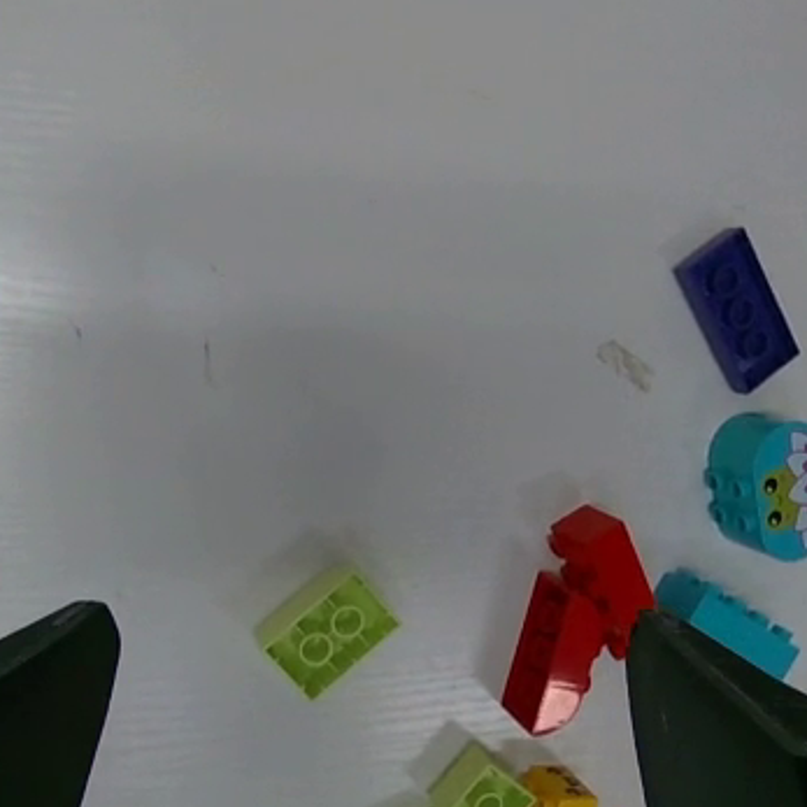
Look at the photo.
Which way would a fan aimed from the lime green brick at pixel (x=333, y=622) at the dark blue brick at pixel (x=743, y=319) push the air, left or right as seen by the camera?
right

If the gripper's shell got scuffed by the dark blue brick at pixel (x=743, y=319), which side, right or left in the camera's view, would the scuff most likely be on?
right

